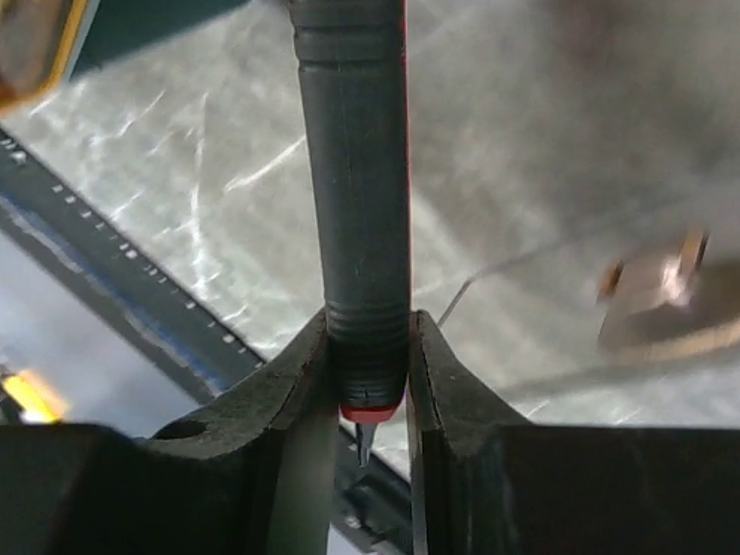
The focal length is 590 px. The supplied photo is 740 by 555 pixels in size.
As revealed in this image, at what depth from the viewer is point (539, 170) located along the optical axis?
173 millimetres

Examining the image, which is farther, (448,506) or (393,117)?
(393,117)

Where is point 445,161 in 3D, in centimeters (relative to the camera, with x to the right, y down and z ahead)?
(2.5, -3.8, 19.0)

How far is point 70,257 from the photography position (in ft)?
1.370

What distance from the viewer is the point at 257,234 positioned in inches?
10.90

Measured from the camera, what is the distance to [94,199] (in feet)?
1.151

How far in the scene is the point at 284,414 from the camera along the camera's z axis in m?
0.083

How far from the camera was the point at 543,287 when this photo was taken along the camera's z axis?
19.9cm

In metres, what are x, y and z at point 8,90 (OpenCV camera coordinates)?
(-0.081, -0.042, 0.132)

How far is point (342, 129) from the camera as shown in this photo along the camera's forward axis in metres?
0.095

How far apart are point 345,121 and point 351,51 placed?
11 mm

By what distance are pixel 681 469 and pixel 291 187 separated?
221 mm

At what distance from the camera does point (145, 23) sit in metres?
0.160

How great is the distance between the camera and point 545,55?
0.150 metres

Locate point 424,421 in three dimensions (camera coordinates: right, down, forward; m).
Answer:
(0.007, 0.019, 0.080)

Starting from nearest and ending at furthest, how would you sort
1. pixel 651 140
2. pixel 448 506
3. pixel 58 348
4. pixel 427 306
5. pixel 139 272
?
pixel 448 506
pixel 651 140
pixel 427 306
pixel 139 272
pixel 58 348

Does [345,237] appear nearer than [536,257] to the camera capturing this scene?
Yes

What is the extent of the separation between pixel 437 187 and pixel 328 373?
100 mm

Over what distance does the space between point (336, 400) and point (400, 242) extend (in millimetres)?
42

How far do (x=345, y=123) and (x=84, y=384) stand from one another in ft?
1.958

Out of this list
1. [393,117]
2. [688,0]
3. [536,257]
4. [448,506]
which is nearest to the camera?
[448,506]

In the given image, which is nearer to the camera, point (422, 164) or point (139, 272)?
point (422, 164)

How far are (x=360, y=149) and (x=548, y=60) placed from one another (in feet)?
0.266
